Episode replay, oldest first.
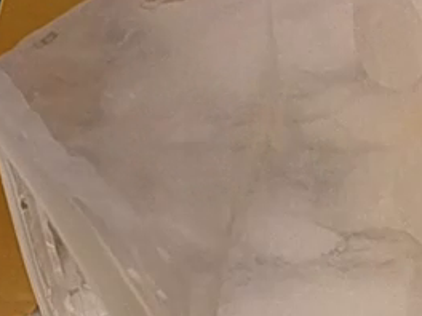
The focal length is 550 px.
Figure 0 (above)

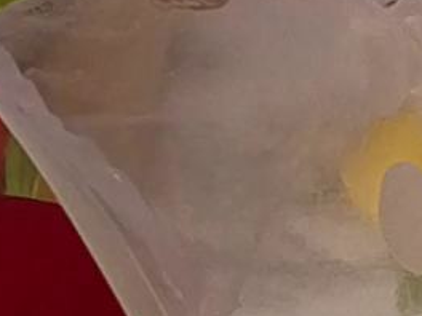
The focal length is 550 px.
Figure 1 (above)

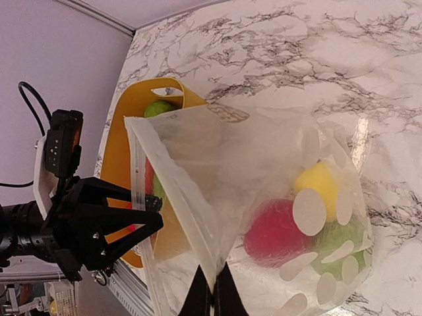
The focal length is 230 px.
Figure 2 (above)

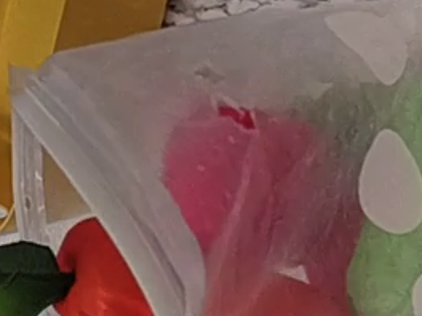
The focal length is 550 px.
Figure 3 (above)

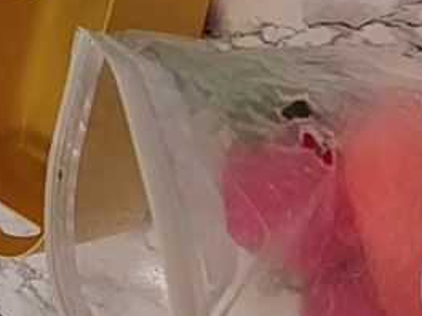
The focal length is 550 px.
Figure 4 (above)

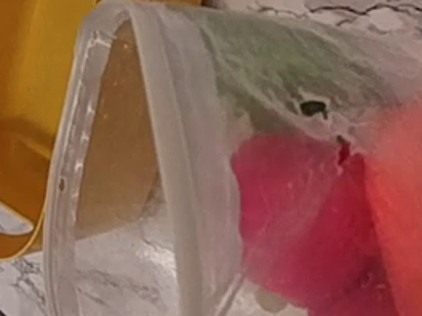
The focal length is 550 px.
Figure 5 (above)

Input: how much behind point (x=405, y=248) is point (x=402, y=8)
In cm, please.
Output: 12.6 centimetres
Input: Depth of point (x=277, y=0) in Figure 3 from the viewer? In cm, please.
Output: 35.1 centimetres
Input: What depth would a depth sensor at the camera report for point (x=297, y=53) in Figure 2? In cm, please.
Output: 32.9 centimetres
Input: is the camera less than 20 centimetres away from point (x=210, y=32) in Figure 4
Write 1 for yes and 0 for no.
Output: 0
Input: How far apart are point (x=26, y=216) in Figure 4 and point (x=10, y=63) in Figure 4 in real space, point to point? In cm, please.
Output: 15.3 centimetres
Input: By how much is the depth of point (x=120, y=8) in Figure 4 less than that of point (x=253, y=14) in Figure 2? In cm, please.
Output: 9.4 centimetres
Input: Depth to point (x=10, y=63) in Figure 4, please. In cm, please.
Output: 48.3 centimetres
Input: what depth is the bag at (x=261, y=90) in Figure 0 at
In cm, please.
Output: 29.3 centimetres
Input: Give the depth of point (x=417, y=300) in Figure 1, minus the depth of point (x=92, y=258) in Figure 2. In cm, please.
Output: 8.4 centimetres
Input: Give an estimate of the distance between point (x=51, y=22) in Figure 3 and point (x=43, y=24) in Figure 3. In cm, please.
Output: 0.9 centimetres
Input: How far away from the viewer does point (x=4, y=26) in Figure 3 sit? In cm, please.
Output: 47.3 centimetres
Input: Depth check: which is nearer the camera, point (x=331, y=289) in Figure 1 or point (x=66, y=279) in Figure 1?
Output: Point (x=66, y=279) in Figure 1
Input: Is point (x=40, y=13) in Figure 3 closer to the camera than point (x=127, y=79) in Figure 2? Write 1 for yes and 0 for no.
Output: 1
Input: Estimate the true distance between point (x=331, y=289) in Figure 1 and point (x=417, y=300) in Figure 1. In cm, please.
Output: 4.5 centimetres
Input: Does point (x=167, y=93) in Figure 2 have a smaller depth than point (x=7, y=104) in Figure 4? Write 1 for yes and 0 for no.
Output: 1
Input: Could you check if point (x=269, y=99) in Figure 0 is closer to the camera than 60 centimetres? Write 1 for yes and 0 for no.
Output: 1
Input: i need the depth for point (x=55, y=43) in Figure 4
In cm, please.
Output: 48.6 centimetres
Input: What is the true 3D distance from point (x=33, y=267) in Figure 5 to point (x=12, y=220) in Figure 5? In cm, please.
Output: 5.1 centimetres
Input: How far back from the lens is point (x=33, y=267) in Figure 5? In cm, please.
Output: 47.7 centimetres
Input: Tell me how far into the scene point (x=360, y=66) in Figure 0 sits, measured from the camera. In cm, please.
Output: 29.3 centimetres
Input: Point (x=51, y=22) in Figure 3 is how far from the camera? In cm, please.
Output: 44.7 centimetres
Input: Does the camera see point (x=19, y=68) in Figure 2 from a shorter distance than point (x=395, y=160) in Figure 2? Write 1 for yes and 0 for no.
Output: 0
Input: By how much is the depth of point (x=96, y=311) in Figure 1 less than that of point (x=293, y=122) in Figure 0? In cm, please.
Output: 16.9 centimetres
